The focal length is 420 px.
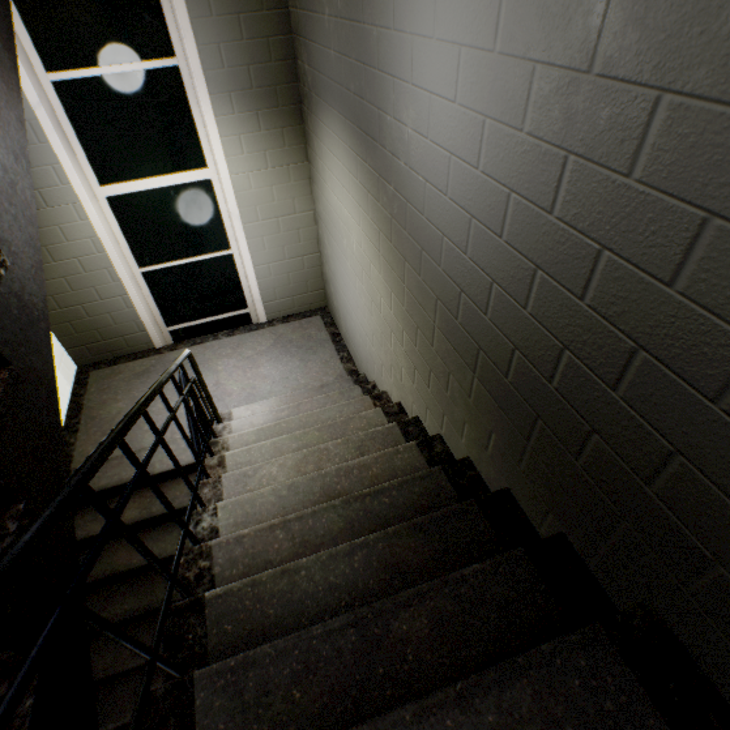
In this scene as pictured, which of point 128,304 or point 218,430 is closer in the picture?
point 218,430

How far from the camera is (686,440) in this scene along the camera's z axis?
3.26 feet

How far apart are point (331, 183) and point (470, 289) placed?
225 cm

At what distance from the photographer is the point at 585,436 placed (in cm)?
132

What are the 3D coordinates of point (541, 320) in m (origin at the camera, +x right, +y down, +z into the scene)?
(0.57, -0.14, 1.37)

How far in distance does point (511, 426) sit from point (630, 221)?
3.11 ft

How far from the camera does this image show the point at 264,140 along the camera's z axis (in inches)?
152

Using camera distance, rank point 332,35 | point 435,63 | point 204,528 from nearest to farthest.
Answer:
point 435,63 → point 204,528 → point 332,35

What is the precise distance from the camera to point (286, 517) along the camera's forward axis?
2016 mm

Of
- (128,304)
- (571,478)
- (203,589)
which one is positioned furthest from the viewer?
(128,304)

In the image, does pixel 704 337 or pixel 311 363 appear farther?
pixel 311 363

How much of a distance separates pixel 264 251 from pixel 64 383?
8.34ft

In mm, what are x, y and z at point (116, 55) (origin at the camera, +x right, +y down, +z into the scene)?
(-1997, -2485, 3267)

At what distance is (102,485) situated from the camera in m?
3.57

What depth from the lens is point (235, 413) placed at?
387 centimetres

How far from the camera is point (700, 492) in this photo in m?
0.99

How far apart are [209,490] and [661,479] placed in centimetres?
228

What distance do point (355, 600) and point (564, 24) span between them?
1.86m

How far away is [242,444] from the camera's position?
3.19 metres

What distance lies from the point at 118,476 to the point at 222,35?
378cm

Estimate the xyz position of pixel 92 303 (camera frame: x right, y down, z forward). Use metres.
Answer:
(-2.88, -0.65, 4.29)

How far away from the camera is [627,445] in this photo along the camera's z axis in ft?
3.83

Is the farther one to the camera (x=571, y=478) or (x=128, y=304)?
(x=128, y=304)
